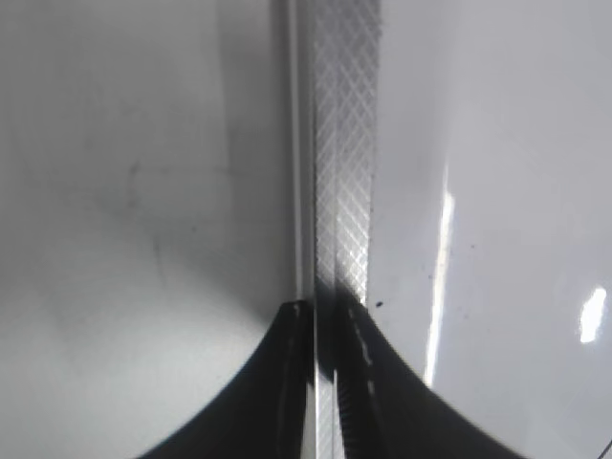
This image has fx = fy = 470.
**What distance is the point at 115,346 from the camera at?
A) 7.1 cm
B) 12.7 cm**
B) 12.7 cm

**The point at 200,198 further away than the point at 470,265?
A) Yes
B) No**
B) No

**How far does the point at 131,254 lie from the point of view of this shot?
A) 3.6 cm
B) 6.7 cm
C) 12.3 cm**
C) 12.3 cm

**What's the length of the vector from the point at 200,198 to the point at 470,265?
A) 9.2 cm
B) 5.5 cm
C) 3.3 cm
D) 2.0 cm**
A) 9.2 cm

